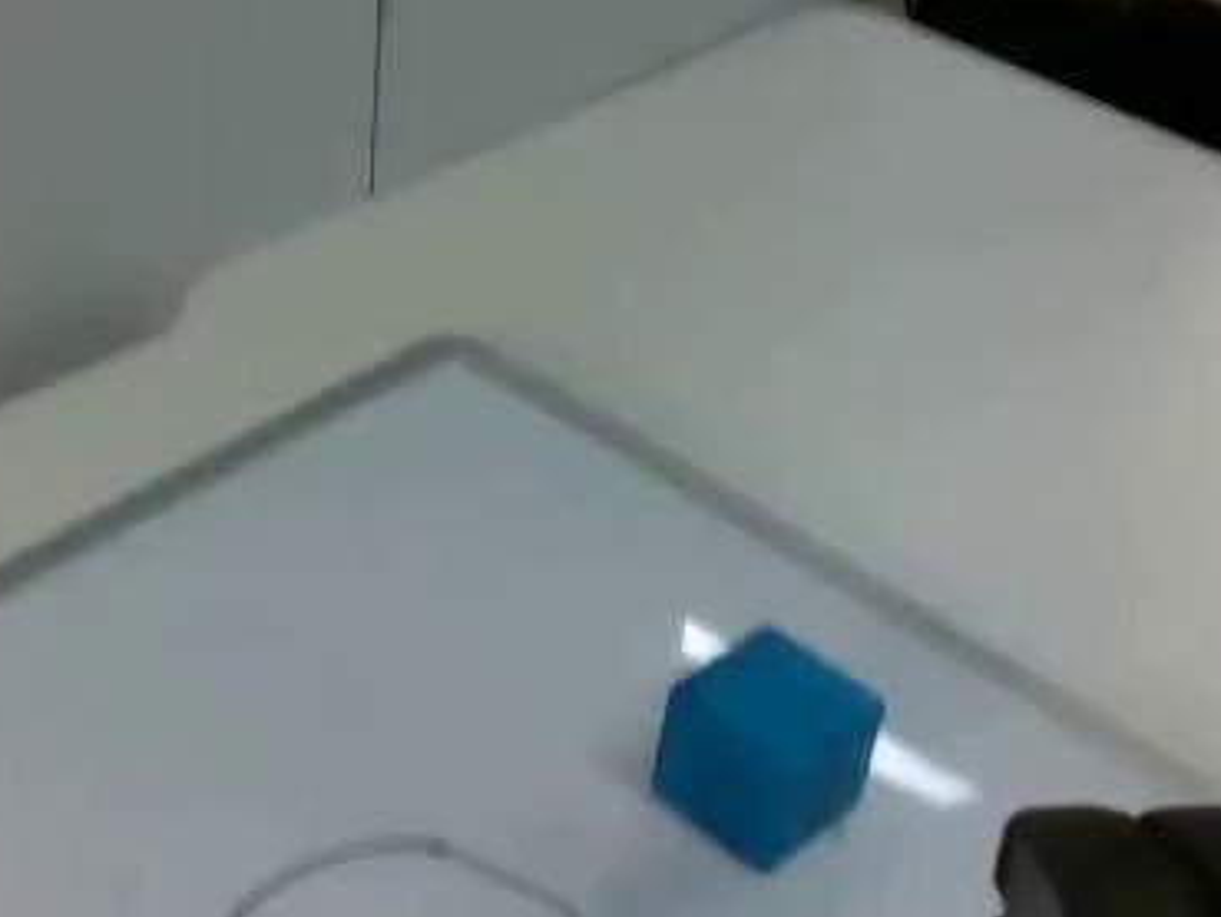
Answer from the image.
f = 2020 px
[request] Looking at this photo, what's the depth of the blue cube?
[reply] About 24.4 inches
[request] Would the blue cube make it through a 5 inches-wide passage?
[reply] Yes
